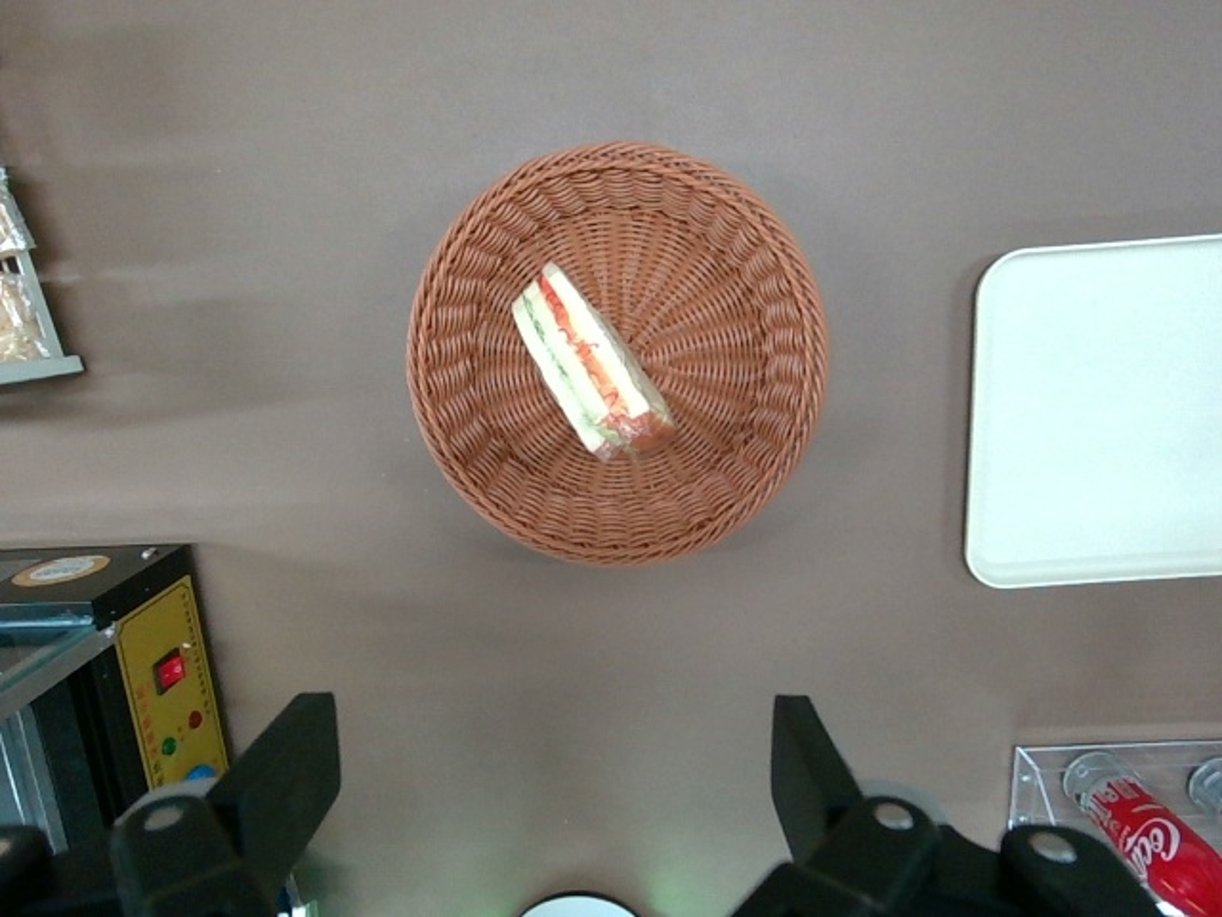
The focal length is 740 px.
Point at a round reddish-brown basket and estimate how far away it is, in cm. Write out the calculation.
Location: (459, 423)
Endpoints: (452, 486), (780, 223)
Size in the image = √((780 - 452)² + (486 - 223)²) = 420 px
Real size ≈ 29.2 cm
Distance = focal length × real size / size in the image = 740 × 29.2 / 420 = 51.4 cm
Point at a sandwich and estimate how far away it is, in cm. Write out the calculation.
Location: (589, 365)
Endpoints: (548, 388), (621, 340)
Size in the image = √((621 - 548)² + (388 - 340)²) = 87 px
Real size ≈ 5.7 cm
Distance = focal length × real size / size in the image = 740 × 5.7 / 87 = 48.5 cm
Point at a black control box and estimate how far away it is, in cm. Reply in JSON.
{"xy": [153, 660], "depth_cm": 55.8}
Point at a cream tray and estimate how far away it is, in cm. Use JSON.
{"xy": [1096, 411], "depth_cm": 56.7}
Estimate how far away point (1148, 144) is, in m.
0.52
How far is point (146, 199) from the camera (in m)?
0.55
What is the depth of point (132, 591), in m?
0.54
